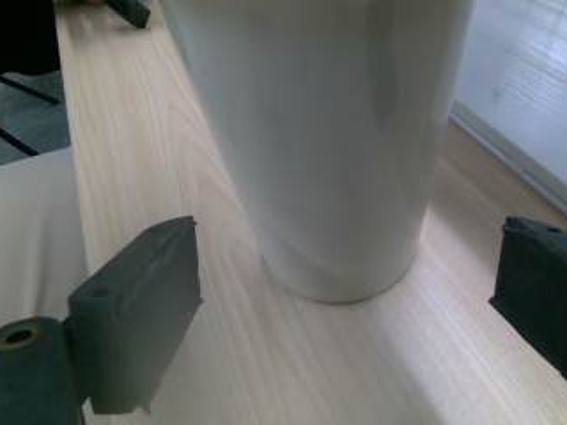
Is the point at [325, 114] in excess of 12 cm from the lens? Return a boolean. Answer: false
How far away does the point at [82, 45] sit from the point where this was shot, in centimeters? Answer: It's about 36.7 cm away.
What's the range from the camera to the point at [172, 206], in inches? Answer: I'd say 8.9 in.
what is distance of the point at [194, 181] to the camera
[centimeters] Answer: It's 23.5 cm away.
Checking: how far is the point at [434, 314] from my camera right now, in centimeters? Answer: Roughly 16.1 cm from the viewpoint.
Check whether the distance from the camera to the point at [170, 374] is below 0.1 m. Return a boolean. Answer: false
